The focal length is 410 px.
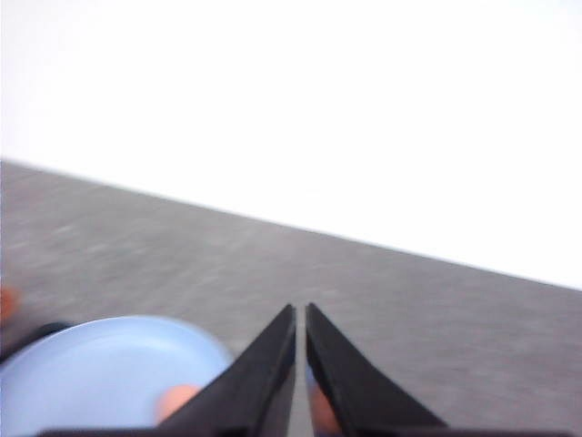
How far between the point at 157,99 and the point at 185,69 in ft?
0.256

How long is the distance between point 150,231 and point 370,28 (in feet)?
1.512

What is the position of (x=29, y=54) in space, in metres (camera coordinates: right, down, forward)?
(-0.486, -0.295, 0.743)

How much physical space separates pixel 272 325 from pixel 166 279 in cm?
48.0

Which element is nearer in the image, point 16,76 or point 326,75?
point 326,75

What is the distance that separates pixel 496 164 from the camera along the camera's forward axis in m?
0.652

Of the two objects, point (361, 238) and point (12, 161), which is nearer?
point (361, 238)

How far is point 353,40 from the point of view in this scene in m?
0.625

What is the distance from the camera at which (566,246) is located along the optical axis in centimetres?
67.7

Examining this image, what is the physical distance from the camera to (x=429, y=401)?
16.69 inches

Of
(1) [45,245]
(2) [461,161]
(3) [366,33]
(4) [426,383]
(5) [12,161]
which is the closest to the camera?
(4) [426,383]

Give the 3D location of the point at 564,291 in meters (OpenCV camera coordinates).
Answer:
(0.443, 0.124, 0.690)

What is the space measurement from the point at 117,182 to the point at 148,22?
301 mm

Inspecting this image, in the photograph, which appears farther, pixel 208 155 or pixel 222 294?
pixel 208 155

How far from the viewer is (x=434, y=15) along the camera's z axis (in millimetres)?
589

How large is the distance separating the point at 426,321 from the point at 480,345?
7.0 centimetres

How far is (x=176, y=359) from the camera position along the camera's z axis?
40.4 cm

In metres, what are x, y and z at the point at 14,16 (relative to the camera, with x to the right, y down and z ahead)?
(-0.504, -0.355, 0.723)

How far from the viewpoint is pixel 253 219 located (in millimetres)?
761

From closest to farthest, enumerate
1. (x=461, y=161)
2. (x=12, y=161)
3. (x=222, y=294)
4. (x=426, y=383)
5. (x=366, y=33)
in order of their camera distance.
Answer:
(x=426, y=383) → (x=222, y=294) → (x=366, y=33) → (x=461, y=161) → (x=12, y=161)

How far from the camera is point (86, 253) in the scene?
577 mm

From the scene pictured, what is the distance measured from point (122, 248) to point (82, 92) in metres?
0.336

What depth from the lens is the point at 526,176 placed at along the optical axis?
0.649 m
